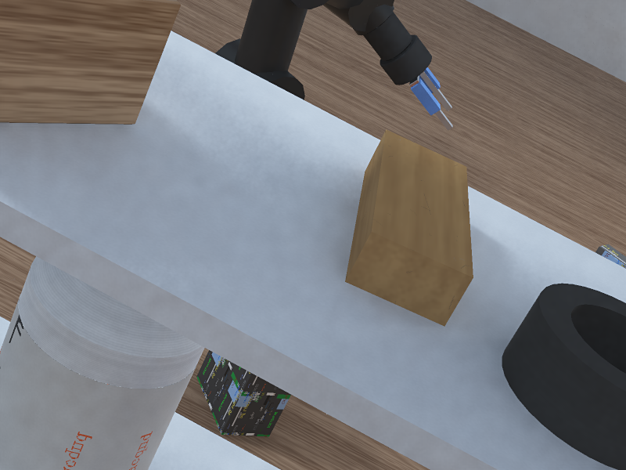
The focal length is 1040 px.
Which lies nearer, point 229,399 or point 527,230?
point 527,230

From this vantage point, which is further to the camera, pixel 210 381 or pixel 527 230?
pixel 210 381

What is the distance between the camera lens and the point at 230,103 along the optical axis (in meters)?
0.33

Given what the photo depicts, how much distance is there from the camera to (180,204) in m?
0.26

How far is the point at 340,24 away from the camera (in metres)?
2.77

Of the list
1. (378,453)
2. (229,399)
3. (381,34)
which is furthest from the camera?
(381,34)

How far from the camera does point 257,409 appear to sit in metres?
1.13

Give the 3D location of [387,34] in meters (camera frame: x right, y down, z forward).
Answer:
(0.129, -0.346, 1.802)

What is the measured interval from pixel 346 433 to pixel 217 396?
17.5cm

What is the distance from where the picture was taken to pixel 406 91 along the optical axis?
8.223 ft

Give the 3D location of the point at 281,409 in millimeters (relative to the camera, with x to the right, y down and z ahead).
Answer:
(-35, 191, 1145)

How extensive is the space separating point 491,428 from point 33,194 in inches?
4.54

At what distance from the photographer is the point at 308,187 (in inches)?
11.87

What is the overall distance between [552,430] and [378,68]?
237.3 centimetres

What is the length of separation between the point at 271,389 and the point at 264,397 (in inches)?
0.49

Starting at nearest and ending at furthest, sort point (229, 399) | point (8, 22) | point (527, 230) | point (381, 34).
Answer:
point (8, 22) < point (527, 230) < point (229, 399) < point (381, 34)

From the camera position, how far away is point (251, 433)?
3.773 ft

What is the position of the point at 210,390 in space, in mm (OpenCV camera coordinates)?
(-114, 174, 1167)

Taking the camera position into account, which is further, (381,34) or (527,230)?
(381,34)

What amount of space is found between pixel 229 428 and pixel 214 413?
0.03 metres

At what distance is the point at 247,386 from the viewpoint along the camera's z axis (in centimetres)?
110.4

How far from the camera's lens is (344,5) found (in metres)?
1.70

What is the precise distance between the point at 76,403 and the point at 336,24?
2.52m
